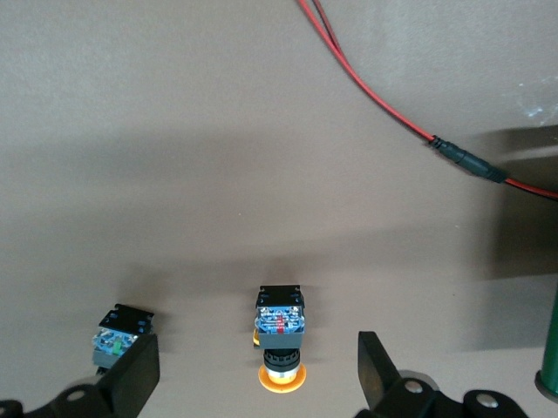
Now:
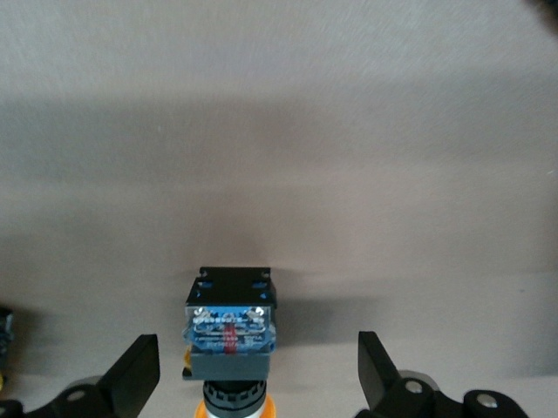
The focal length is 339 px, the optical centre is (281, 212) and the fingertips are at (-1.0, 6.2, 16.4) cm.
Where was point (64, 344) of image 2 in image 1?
[181, 333]
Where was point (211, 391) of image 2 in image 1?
[269, 356]
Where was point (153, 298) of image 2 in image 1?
[233, 304]
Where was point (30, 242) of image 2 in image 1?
[166, 275]
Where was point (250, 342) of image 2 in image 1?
[291, 326]
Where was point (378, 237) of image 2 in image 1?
[360, 265]
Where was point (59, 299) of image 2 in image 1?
[180, 306]
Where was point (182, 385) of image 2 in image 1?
[247, 359]
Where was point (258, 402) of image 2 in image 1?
[296, 362]
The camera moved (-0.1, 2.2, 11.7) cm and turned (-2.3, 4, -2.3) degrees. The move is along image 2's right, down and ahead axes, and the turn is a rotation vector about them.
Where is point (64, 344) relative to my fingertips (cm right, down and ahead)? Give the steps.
Match in image 1: (181, 333)
Lens distortion: small
Without the rotation = (181, 333) rotated by (2.3, -4, 2.3) degrees = (152, 316)
Disparity in x = 152 - 64 = 88 px
Pixels from centre = 152 - 281 = -129 px
Depth = (focal length * move right - pixels from centre * move ahead) / disparity = (339 * (-0.1) - (-129) * 11.7) / 88 = (-33.9 - (-1509.3)) / 88 = 1475.4 / 88 = 16.8 cm
Right of the camera: about -10.9 cm
Down from the camera: about 6.6 cm
Offset = (right, down, depth) - fingertips = (-10.9, 6.6, 16.8) - (-1.0, 6.2, 16.4) = (-9.9, 0.4, 0.4) cm
Between the fingers? no
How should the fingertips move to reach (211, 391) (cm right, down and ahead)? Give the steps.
Match in image 1: (269, 356)
Lens distortion: small
Without the rotation = (269, 356) rotated by (2.3, -4, 2.3) degrees = (240, 340)
Disparity in y = 340 - 391 = -51 px
Pixels from centre = 340 - 212 = 128 px
Depth = (focal length * move down - pixels from centre * move ahead) / disparity = (339 * 2.2 - 128 * 11.7) / (-51) = (745.8 - 1497.6) / (-51) = -751.8 / (-51) = 14.7 cm
Right of the camera = (x - centre x) * depth / focal length = (211 - 281) * 14.7 / 339 = -3.0 cm
Down from the camera = (y - centre y) * depth / focal length = (391 - 212) * 14.7 / 339 = 7.8 cm
Offset = (right, down, depth) - fingertips = (-3.0, 7.8, 14.7) - (-1.0, 6.2, 16.4) = (-2.0, 1.6, -1.7) cm
Between the fingers? maybe
